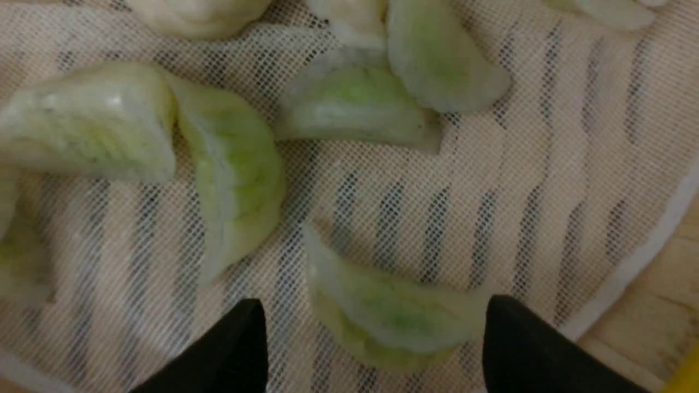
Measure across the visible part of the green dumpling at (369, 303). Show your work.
True size ≈ 5.2 cm
Edges: (307, 281), (471, 340)
Apparent size = √((471 − 307)² + (340 − 281)²) = 174 px
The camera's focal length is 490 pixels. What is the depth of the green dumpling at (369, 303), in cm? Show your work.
Depth = focal length × true size / apparent size = 490 × 5.2 / 174 = 14.6 cm
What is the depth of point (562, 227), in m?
0.153
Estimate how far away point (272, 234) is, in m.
0.144
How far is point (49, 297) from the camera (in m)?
0.137
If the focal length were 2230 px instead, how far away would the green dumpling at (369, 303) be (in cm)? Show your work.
Depth = focal length × true size / apparent size = 2230 × 5.2 / 174 = 66.6 cm
